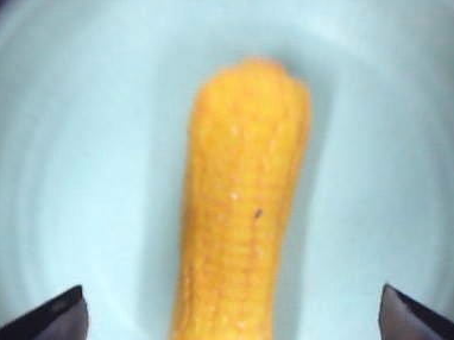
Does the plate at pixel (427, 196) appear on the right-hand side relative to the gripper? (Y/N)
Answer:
Y
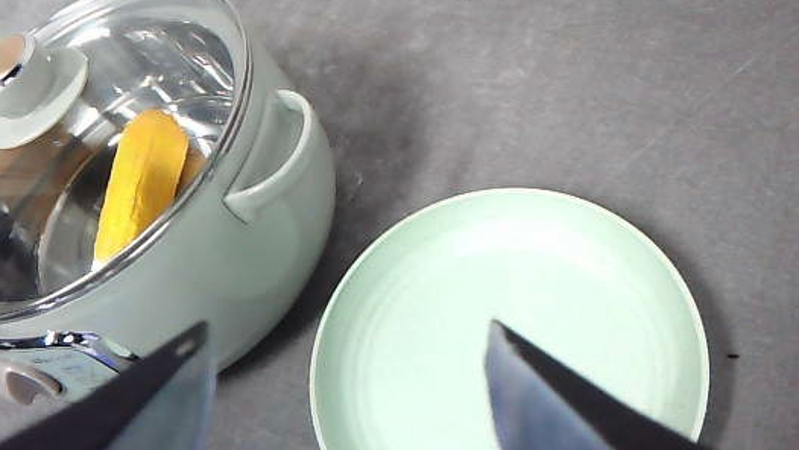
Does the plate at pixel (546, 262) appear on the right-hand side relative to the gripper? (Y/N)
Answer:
Y
